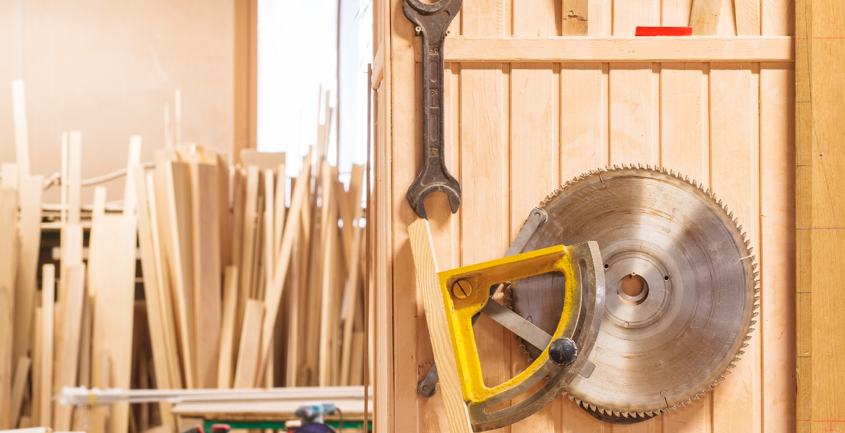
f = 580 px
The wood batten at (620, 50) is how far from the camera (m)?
About 0.703 m.

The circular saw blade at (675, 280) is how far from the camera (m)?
About 0.698 m.

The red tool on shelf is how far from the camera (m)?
About 0.706 m.

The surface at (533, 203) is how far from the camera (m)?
About 0.706 m.

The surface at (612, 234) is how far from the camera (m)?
About 0.698 m.

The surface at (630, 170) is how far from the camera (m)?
About 0.701 m.

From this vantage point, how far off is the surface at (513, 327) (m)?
About 0.678 m from the camera.

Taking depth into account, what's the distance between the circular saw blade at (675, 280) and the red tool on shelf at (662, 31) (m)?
Approximately 0.303 m.

